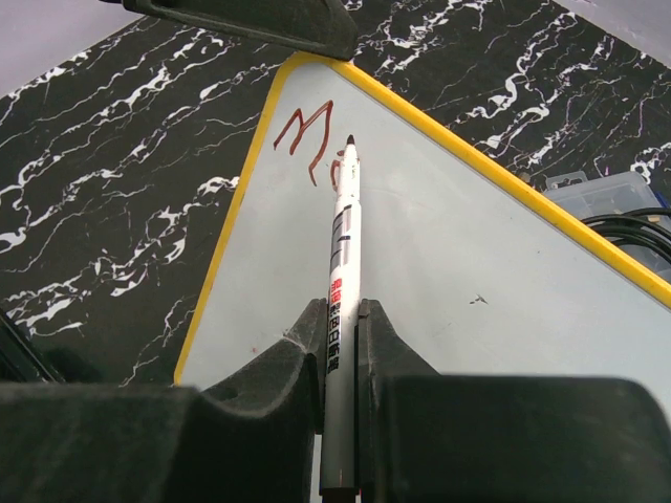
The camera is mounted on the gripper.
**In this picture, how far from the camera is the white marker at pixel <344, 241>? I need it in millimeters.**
154 millimeters, roughly.

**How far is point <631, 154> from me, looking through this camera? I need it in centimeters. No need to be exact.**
It's 47 centimeters away.

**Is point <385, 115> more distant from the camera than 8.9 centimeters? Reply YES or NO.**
YES

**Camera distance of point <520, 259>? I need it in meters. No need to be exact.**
About 0.17 meters.

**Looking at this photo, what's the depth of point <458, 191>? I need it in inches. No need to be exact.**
About 7 inches from the camera.

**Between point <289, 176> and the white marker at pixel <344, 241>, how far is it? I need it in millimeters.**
Best guess: 87 millimeters.

